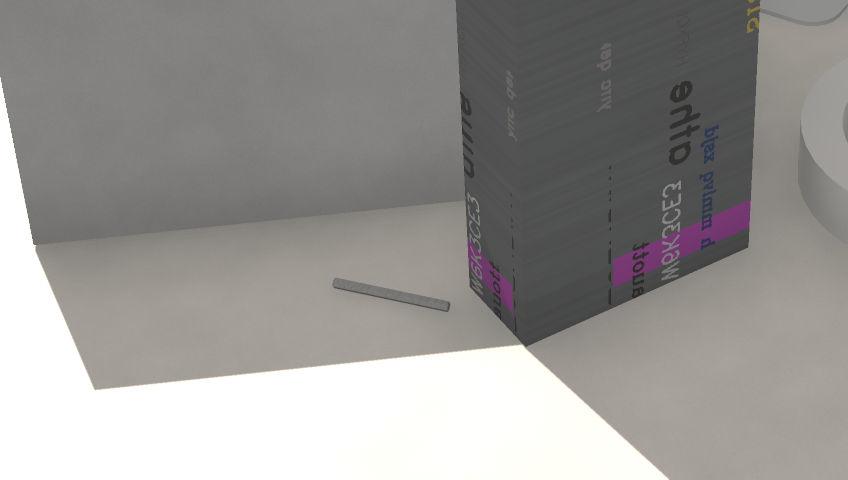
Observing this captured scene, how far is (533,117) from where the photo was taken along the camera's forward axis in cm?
79.6

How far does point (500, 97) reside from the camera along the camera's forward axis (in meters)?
0.799

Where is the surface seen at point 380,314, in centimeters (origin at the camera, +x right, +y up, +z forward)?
(-1.5, -2.6, 87.5)

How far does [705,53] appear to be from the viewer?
0.821 metres

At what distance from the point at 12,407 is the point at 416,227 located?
160 millimetres

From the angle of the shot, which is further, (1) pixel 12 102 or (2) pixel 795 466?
(1) pixel 12 102

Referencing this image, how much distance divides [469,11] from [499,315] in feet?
0.401

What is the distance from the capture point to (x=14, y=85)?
2.827 feet

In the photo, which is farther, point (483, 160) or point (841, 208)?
point (841, 208)

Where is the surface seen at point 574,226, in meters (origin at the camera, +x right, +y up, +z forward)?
(0.050, 0.004, 0.836)

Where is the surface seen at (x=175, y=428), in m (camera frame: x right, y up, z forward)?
(-0.082, -0.063, 0.837)

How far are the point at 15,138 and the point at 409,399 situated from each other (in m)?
0.167

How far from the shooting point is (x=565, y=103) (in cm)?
80.0

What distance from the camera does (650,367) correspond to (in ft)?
2.783

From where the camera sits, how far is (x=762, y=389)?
2.749ft

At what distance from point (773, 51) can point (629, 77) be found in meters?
0.183

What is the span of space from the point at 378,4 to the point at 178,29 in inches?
2.68

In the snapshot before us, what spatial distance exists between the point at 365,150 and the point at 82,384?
13.1 centimetres

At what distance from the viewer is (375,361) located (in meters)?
0.857

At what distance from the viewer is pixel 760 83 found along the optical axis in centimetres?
96.3
